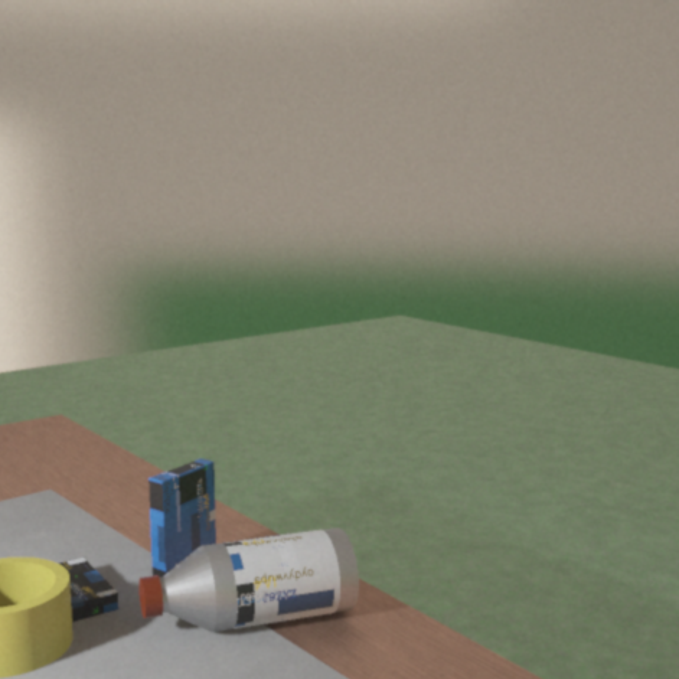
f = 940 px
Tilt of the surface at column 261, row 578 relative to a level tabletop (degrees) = 61
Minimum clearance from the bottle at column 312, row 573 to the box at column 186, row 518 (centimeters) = 5
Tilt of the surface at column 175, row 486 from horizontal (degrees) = 89
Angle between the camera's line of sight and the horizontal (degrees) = 11
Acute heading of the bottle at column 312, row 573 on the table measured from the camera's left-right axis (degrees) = 21
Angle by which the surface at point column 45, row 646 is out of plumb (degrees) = 0
